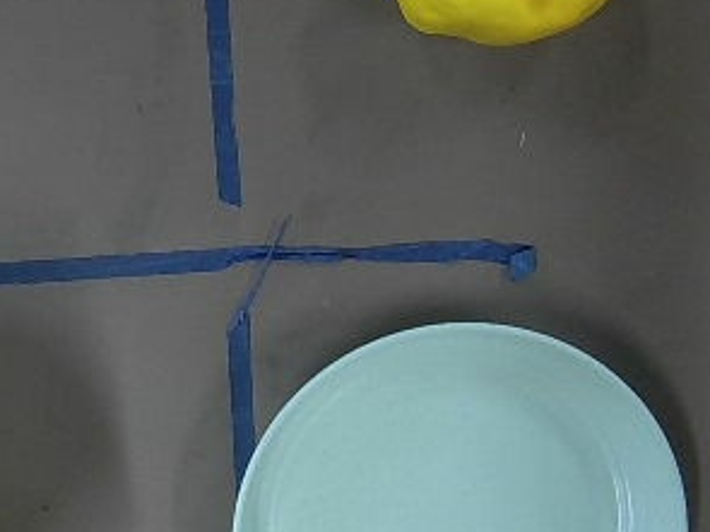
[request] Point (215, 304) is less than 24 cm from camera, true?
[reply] No
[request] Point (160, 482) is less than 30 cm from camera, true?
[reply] No
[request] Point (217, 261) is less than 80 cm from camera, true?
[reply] Yes
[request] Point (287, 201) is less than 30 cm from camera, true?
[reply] No
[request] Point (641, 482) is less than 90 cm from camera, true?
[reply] Yes
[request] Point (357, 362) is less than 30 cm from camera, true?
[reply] No
